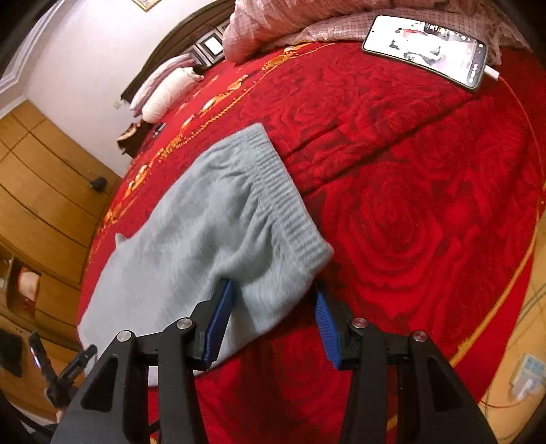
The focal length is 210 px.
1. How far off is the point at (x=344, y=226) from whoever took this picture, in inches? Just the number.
4.6
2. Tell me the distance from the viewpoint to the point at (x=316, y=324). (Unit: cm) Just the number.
10.0
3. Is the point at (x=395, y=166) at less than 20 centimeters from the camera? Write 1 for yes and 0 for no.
1
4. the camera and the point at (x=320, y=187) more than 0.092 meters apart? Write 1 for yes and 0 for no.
1
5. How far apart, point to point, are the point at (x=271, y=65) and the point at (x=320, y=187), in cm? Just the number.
35.2
